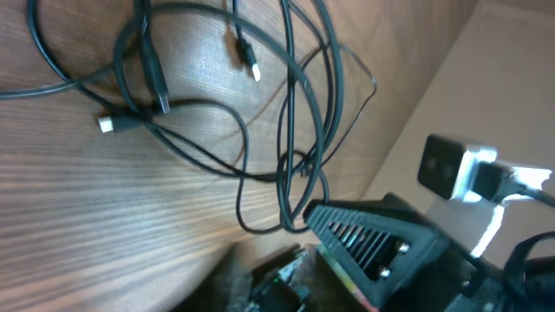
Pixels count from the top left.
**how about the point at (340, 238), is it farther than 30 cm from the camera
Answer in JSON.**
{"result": false}

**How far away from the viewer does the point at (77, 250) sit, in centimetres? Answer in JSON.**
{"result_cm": 19.4}

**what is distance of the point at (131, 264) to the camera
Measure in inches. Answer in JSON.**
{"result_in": 9.6}

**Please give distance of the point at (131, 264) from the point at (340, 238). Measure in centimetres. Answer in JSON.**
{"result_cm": 18.4}

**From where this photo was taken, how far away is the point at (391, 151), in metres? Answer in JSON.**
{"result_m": 0.881}

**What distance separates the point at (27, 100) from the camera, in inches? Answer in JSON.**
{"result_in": 5.2}

